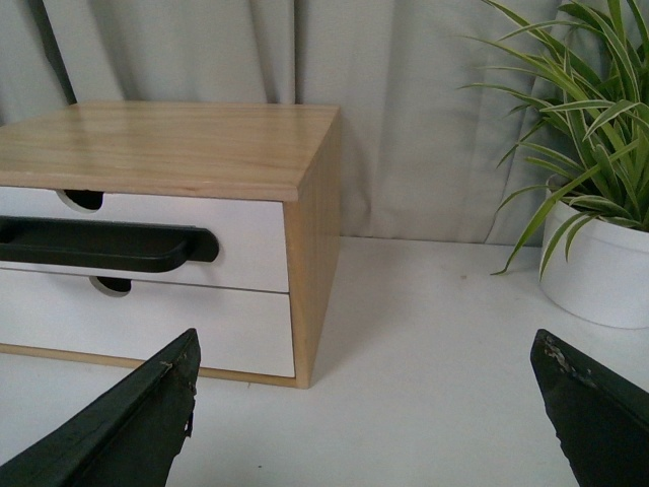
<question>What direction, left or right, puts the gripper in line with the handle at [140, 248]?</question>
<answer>left</answer>
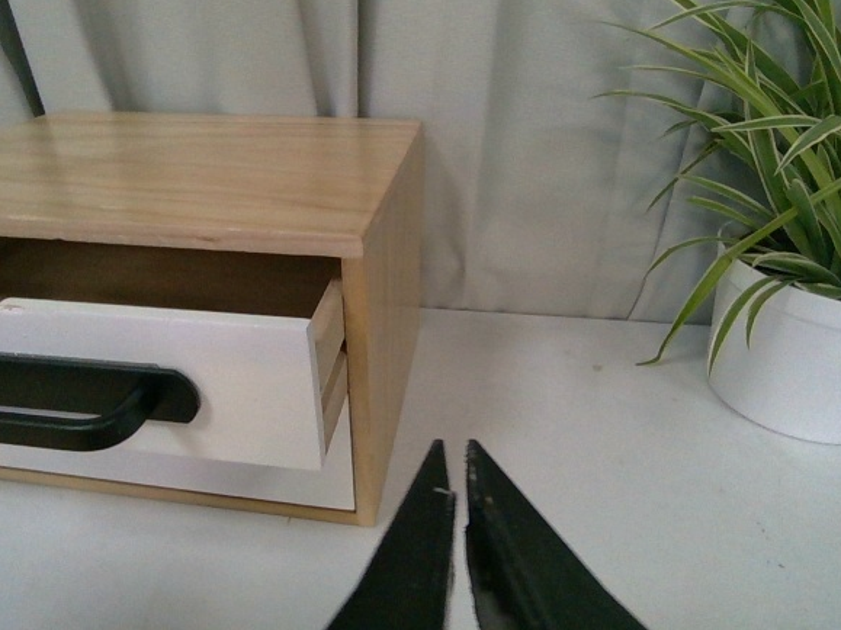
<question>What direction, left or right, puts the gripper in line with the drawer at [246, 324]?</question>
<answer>left</answer>
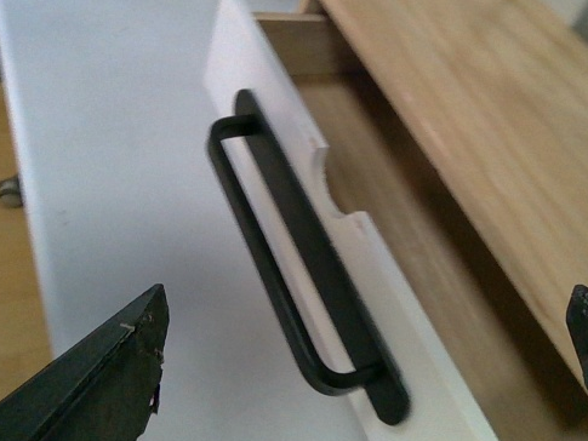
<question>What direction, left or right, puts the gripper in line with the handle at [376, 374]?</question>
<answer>right</answer>
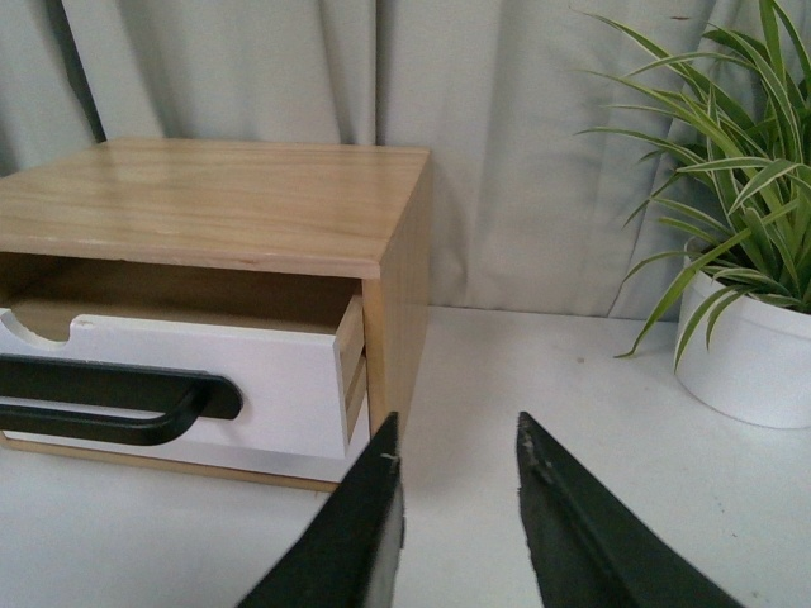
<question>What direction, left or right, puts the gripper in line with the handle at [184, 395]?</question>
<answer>left</answer>
